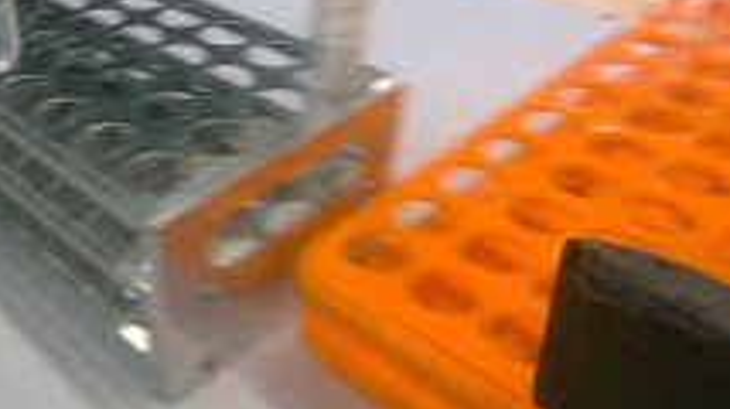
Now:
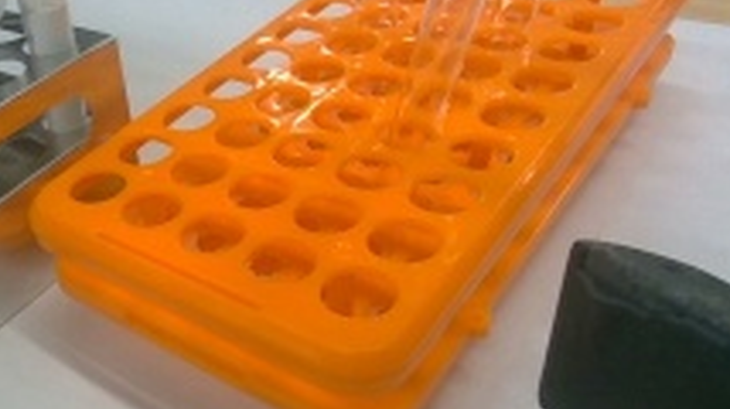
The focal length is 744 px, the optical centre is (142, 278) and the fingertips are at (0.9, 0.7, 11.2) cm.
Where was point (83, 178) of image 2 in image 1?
[355, 238]
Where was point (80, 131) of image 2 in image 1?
[347, 180]
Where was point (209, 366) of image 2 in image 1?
out of view
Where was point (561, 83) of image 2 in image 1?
out of view
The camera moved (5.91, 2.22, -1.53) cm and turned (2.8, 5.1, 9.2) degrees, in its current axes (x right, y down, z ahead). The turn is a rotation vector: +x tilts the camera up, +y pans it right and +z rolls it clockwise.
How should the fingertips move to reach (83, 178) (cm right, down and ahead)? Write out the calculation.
Same point in image 1: (355, 238)
Lens distortion: small
With the camera's turn undone = (355, 238) rotated by (-2.8, -5.1, -9.2) degrees = (279, 247)
Disparity in x = 279 - 83 = 196 px
Pixels from centre = 279 - 142 = 137 px
Depth = (focal length · move right - pixels from centre · move ahead) / disparity = (744 · 5.91 - 137 · (-1.53)) / 196 = (4397.04 - (-209.61)) / 196 = 4606.65 / 196 = 23.5 cm
Right of the camera = (x - centre x) · depth / focal length = (83 - 142) · 23.5 / 744 = -1.9 cm
Down from the camera = (y - centre y) · depth / focal length = (178 - 278) · 23.5 / 744 = -3.2 cm
From the fingertips = (right, down, depth) - fingertips = (-1.9, -3.2, 23.5) - (0.9, 0.7, 11.2) = (-2.8, -3.9, 12.3) cm
Between the fingers? no
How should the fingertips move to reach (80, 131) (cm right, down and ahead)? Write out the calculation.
Same point in image 1: (347, 180)
Lens distortion: small
With the camera's turn undone = (347, 180) rotated by (-2.8, -5.1, -9.2) degrees = (262, 193)
Disparity in x = 262 - 80 = 182 px
Pixels from centre = 262 - 142 = 120 px
Depth = (focal length · move right - pixels from centre · move ahead) / disparity = (744 · 5.91 - 120 · (-1.53)) / 182 = (4397.04 - (-183.6)) / 182 = 4580.64 / 182 = 25.2 cm
Right of the camera = (x - centre x) · depth / focal length = (80 - 142) · 25.2 / 744 = -2.1 cm
Down from the camera = (y - centre y) · depth / focal length = (131 - 278) · 25.2 / 744 = -5.0 cm
From the fingertips = (right, down, depth) - fingertips = (-2.1, -5.0, 25.2) - (0.9, 0.7, 11.2) = (-3.0, -5.7, 14.0) cm
Between the fingers? no
